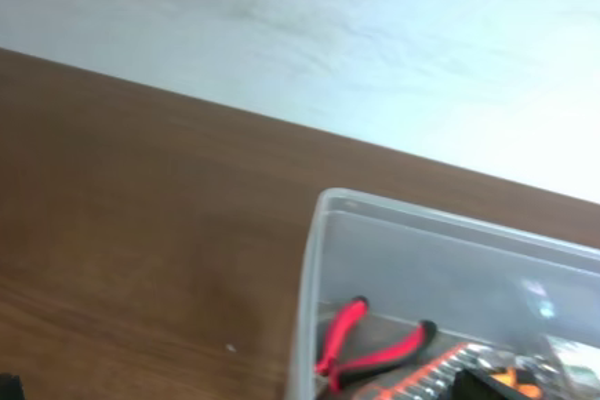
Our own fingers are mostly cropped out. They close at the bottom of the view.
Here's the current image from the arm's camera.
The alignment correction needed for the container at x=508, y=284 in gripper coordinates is 0.191 m to the right and 0.097 m down.
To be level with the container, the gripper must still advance 0.201 m.
